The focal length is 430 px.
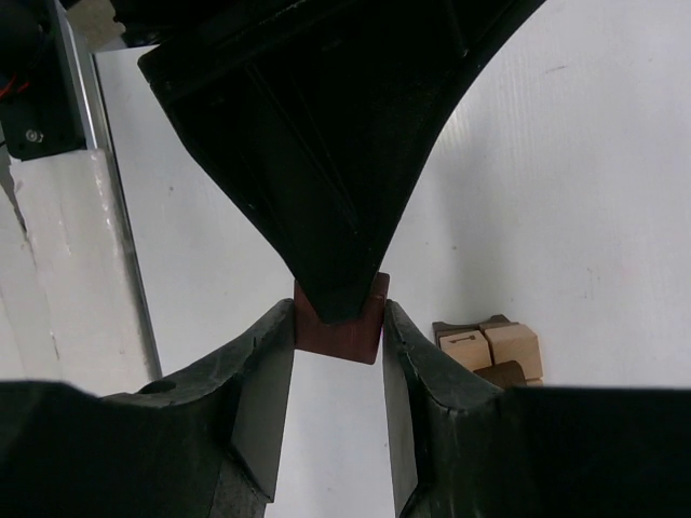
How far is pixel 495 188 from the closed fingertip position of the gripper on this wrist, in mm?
242

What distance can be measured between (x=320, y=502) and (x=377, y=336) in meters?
0.318

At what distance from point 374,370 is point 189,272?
0.186 metres

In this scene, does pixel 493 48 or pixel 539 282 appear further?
pixel 539 282

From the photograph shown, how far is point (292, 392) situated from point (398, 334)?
0.298 m

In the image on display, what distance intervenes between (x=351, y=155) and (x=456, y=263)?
26.9 cm

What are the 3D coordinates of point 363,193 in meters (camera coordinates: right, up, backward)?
(0.002, 0.016, -0.107)

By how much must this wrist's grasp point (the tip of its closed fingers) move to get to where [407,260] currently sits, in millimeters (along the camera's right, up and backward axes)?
(51, 15, -210)

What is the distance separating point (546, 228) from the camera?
0.345m

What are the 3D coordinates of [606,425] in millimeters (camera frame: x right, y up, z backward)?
(19, -13, -32)

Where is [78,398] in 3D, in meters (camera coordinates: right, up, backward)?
(-0.026, -0.013, -0.039)

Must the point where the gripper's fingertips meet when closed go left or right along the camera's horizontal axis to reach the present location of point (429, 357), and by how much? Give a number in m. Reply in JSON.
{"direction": "right", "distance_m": 0.022}

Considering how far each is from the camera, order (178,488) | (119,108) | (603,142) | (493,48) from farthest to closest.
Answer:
(119,108) > (603,142) > (493,48) > (178,488)

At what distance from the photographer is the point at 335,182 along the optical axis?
106 millimetres

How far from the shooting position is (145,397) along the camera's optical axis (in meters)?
0.065

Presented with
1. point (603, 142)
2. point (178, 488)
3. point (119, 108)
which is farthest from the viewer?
point (119, 108)

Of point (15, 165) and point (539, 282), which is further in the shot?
point (15, 165)

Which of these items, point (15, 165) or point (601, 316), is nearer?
point (601, 316)

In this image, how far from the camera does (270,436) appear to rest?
106mm

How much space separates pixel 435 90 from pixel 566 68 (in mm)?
306

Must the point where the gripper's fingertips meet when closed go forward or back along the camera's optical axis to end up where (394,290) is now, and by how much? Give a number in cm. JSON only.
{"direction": "forward", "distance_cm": 21.3}

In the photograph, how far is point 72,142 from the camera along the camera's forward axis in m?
0.368

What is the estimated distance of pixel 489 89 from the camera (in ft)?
1.112

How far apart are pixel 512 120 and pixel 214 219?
26.4cm

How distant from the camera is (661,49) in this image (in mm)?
323

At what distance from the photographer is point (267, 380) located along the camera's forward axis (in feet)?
0.333

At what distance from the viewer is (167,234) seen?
0.380 meters
